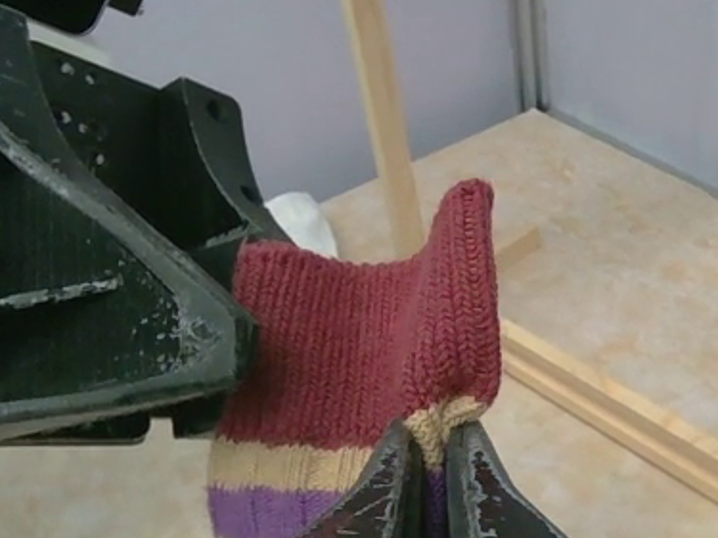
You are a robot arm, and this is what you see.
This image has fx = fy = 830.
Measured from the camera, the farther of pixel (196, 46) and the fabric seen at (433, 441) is pixel (196, 46).
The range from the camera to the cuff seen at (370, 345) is 0.160m.
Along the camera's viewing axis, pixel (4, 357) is 0.179m out.
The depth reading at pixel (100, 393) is 0.157m.
